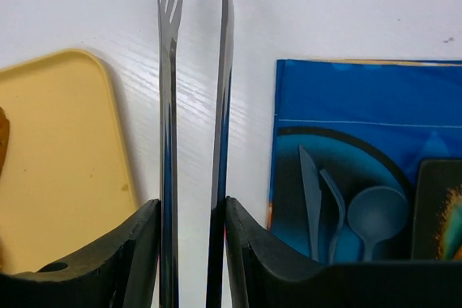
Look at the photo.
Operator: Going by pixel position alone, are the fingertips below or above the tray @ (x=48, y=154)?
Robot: The fingertips appear below the tray @ (x=48, y=154) in the frame.
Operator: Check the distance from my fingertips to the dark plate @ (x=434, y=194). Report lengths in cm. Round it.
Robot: Something like 18 cm.
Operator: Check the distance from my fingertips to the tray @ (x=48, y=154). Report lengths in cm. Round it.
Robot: Something like 19 cm.
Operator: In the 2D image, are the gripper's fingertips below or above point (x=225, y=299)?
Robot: The gripper's fingertips appear above point (x=225, y=299) in the 2D image.
